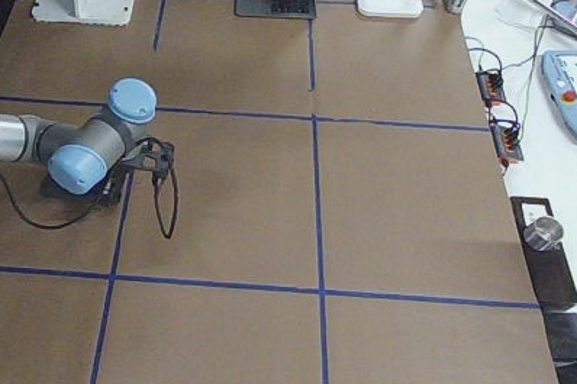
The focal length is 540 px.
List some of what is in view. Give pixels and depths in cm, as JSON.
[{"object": "silver metal cylinder", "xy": [545, 234], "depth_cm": 108.0}]
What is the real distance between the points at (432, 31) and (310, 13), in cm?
31.9
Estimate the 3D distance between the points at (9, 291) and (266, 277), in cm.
48.5
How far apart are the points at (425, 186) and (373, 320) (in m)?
0.32
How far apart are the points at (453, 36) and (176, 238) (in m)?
0.90
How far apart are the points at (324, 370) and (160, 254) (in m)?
0.36
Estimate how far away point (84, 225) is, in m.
1.08
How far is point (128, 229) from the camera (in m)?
1.08
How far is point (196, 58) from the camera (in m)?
1.35
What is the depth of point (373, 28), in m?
1.41
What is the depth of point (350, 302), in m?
0.99
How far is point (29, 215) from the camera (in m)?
1.10
